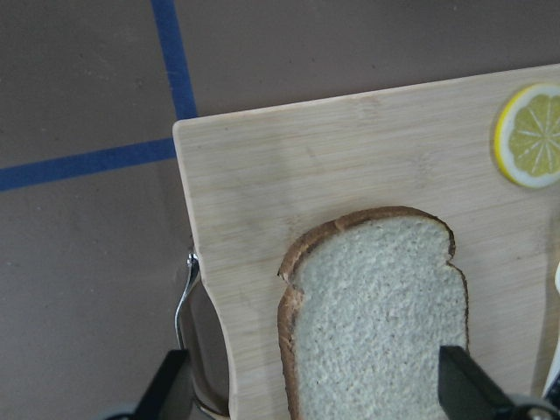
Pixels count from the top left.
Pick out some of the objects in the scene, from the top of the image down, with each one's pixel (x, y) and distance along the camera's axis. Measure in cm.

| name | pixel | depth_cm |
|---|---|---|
| blue tape | [175, 60] | 19.0 |
| yellow lemon slice | [527, 134] | 22.8 |
| blue tape | [24, 175] | 18.4 |
| wooden cutting board | [255, 181] | 19.6 |
| bread slice | [369, 303] | 21.3 |

